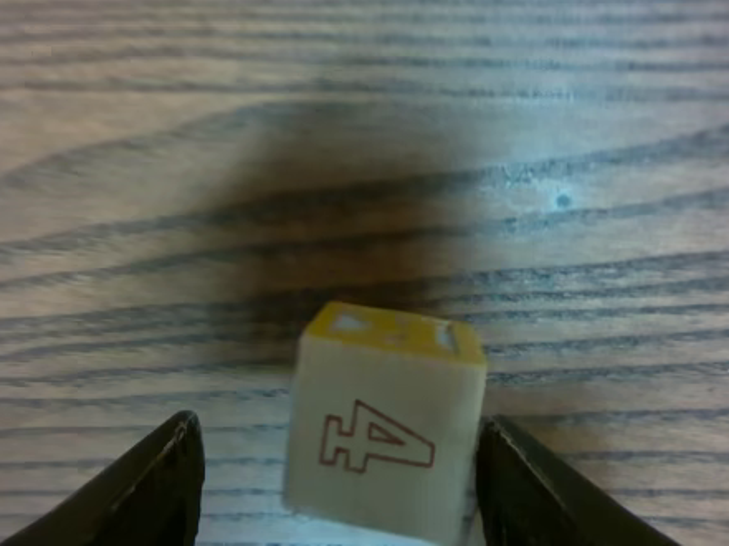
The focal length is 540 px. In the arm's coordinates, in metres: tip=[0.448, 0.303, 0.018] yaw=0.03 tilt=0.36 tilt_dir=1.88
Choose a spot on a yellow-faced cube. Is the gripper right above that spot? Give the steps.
Yellow-faced cube: pixel (392, 364)
Going straight down, the gripper lands at: (336, 443)
Gap right in the picture ≈ 0.011 m
Gap up in the picture ≈ 0.017 m
Picture right, in the arm's axes = (cos(yaw), sin(yaw)) = (cos(0.03), sin(0.03)) = (1.000, 0.030)
Picture up, in the arm's axes = (-sin(yaw), cos(yaw)) = (-0.030, 1.000)
Move = gap right · picture right + gap up · picture up = 0.011 · (1.000, 0.030) + 0.017 · (-0.030, 1.000) = (0.010, 0.017) m
Goal = tip + move = (0.448, 0.303) + (0.010, 0.017) = (0.458, 0.320) m
Length of the move = √(0.010² + 0.017²) = 0.01972 m
Lined up (within 0.02 m)? 0.01972 < 0.02, so yes
